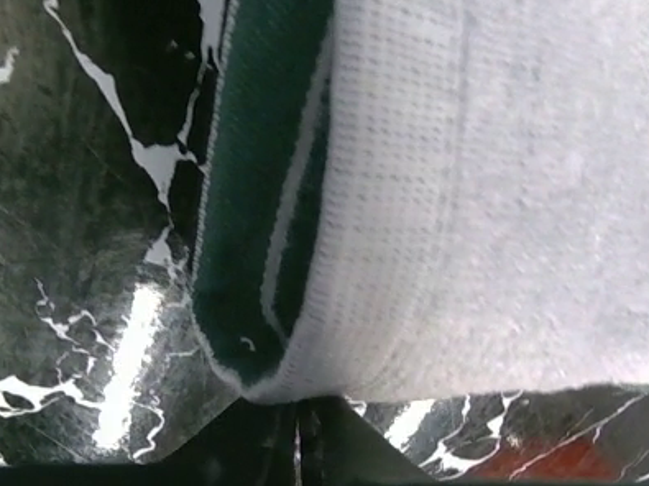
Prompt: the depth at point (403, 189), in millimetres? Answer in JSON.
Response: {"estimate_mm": 88}

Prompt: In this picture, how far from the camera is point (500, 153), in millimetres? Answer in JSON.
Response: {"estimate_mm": 95}

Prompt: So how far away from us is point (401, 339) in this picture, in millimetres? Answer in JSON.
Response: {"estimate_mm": 97}

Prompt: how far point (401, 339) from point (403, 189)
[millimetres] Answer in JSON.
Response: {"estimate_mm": 24}

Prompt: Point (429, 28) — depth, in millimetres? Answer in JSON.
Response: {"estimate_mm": 84}

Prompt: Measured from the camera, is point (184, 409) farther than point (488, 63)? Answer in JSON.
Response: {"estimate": true}

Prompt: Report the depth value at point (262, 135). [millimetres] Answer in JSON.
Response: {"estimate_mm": 96}

